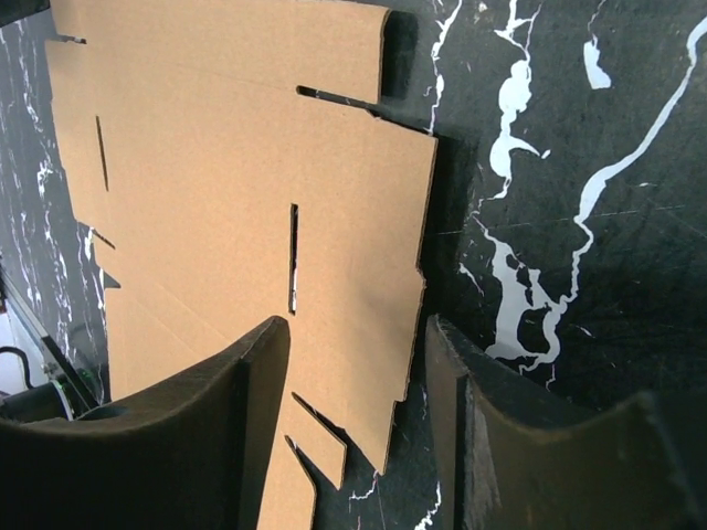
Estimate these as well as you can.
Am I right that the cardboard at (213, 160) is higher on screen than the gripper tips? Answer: Yes.
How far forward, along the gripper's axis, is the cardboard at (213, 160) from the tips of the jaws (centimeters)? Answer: About 9.7 cm.
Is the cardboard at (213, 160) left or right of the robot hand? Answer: Should be left.
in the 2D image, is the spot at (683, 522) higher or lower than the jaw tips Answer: The spot at (683, 522) is lower in the 2D image.
